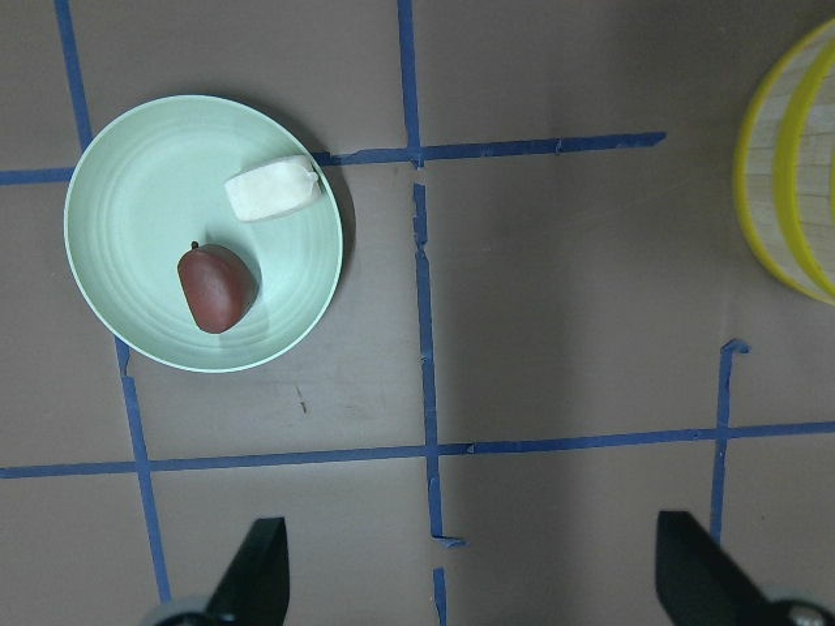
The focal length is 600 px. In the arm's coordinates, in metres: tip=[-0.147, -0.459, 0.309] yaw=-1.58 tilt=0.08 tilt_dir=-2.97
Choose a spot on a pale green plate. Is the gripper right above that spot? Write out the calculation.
Pale green plate: pixel (146, 196)
Going straight down, the gripper lands at: (433, 311)
Error right in the picture ≈ -0.212 m
Error up in the picture ≈ 0.094 m
Picture right, in the arm's axes = (cos(yaw), sin(yaw)) = (cos(-1.58), sin(-1.58)) = (-0.009, -1.000)
Picture up, in the arm's axes = (-sin(yaw), cos(yaw)) = (1.000, -0.009)
Move = error right * picture right + error up * picture up = -0.212 * (-0.009, -1.000) + 0.094 * (1.000, -0.009) = (0.096, 0.211) m
Target = tip + move = (-0.147, -0.459) + (0.096, 0.211) = (-0.051, -0.248) m
Distance to move = sqrt(0.096^2 + 0.211^2) = 0.232 m
Lined up (within 0.02 m)? 0.232 >= 0.02, so no
